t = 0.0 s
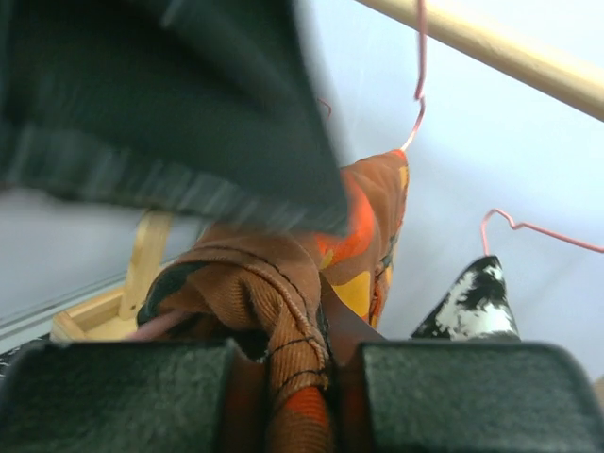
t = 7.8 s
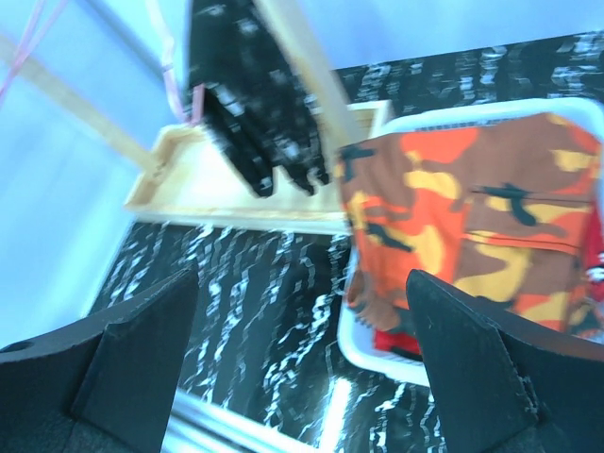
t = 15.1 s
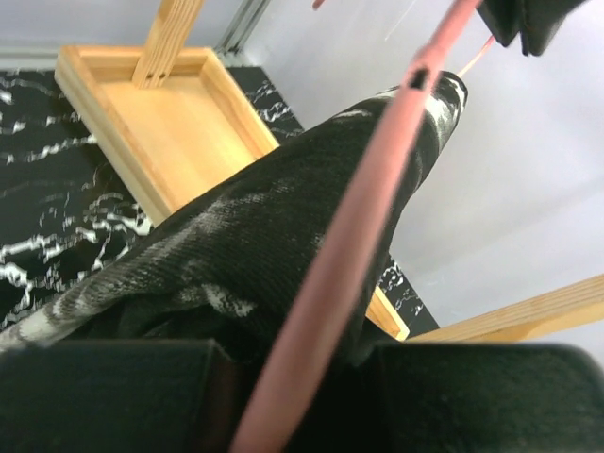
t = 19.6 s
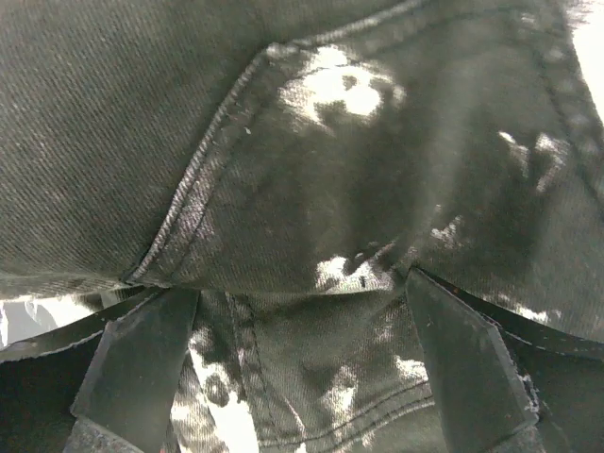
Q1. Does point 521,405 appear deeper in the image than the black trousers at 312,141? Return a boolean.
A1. false

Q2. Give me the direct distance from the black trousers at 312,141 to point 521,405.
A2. I'd say 3.2 inches.

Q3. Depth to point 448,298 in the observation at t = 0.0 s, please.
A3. Close to 17.1 inches.

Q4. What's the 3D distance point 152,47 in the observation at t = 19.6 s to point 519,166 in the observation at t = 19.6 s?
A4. Close to 4.6 inches.

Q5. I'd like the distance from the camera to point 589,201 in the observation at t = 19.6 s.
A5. I'd estimate 4.6 inches.

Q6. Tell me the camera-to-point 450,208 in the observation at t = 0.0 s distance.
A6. The depth is 23.6 inches.

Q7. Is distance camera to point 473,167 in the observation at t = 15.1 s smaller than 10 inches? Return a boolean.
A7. false

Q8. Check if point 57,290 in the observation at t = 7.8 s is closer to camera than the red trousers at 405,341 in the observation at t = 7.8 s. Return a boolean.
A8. false

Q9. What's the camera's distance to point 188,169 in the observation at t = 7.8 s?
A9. Point 188,169 in the observation at t = 7.8 s sits about 33.8 inches away.

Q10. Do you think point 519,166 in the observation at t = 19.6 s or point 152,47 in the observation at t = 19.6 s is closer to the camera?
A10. Point 152,47 in the observation at t = 19.6 s is nearer.

